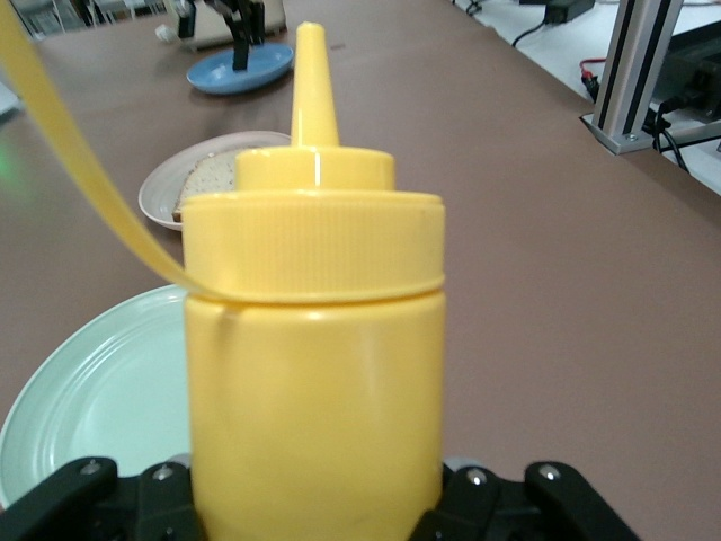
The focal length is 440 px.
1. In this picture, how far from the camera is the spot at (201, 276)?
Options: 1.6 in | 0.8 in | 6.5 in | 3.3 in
3.3 in
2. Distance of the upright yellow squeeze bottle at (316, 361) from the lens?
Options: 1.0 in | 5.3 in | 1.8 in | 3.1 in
3.1 in
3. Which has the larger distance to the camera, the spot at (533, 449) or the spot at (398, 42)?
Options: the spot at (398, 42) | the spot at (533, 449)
the spot at (398, 42)
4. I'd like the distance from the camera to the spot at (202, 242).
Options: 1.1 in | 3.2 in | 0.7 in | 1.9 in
3.2 in
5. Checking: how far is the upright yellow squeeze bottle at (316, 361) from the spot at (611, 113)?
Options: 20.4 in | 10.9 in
20.4 in
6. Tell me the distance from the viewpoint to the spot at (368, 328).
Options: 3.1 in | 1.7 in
3.1 in
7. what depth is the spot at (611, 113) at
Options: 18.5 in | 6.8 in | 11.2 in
18.5 in
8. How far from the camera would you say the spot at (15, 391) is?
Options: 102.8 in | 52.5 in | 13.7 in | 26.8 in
13.7 in
